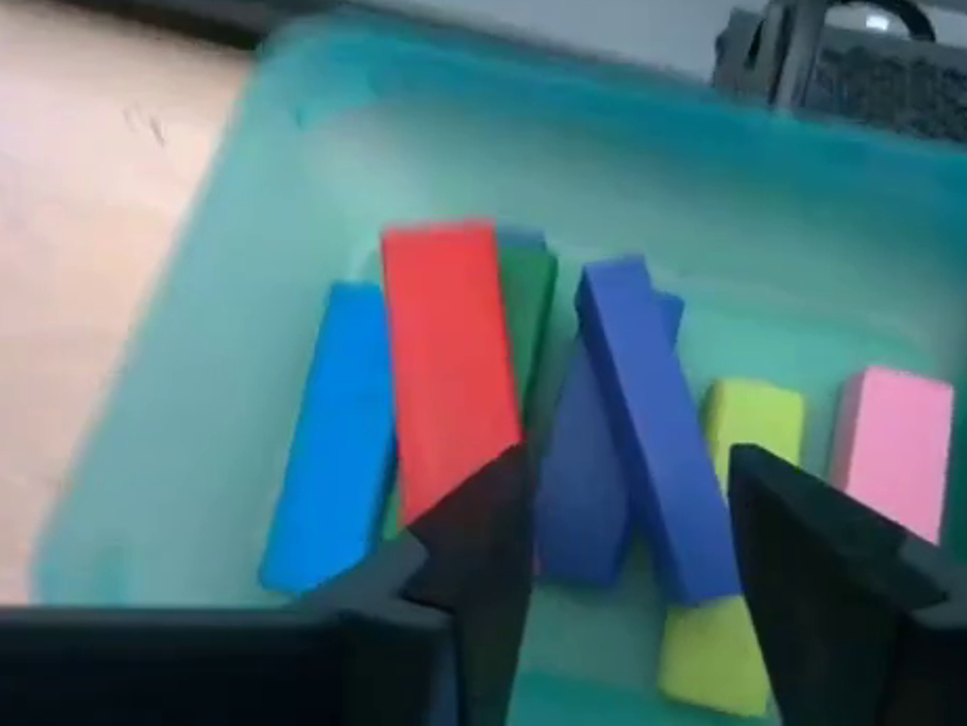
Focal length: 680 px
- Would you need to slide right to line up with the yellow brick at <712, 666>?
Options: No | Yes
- Yes
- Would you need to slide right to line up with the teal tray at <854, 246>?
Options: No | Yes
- Yes
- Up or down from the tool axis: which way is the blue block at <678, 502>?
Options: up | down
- down
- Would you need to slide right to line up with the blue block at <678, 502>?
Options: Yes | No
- Yes
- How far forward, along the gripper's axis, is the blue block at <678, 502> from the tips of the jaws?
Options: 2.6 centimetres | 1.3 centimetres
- 2.6 centimetres
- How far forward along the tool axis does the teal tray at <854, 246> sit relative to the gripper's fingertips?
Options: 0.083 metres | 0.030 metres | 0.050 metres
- 0.083 metres
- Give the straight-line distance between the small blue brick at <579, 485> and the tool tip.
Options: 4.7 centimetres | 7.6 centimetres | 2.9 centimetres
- 4.7 centimetres
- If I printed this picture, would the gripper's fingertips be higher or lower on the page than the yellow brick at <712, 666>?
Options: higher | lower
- higher
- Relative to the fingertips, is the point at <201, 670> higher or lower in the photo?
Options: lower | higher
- lower
